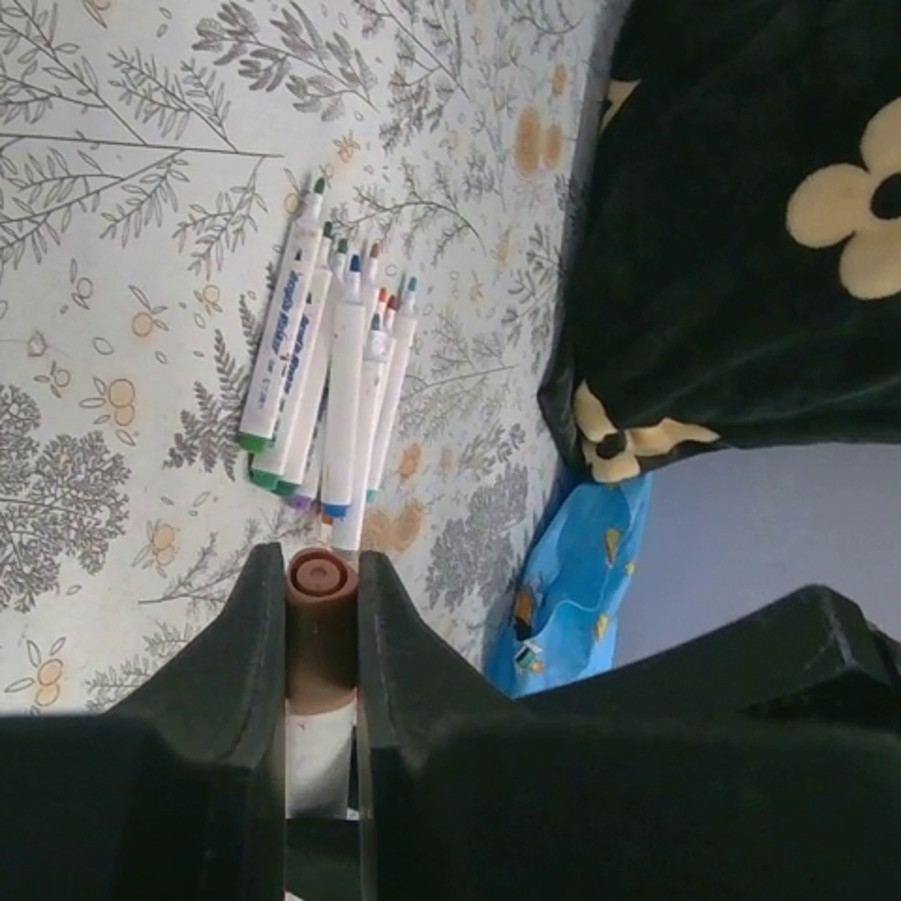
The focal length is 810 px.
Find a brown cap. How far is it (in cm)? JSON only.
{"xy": [323, 582], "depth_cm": 13.0}
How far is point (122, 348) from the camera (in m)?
0.265
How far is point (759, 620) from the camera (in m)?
0.156
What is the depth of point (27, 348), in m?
0.236
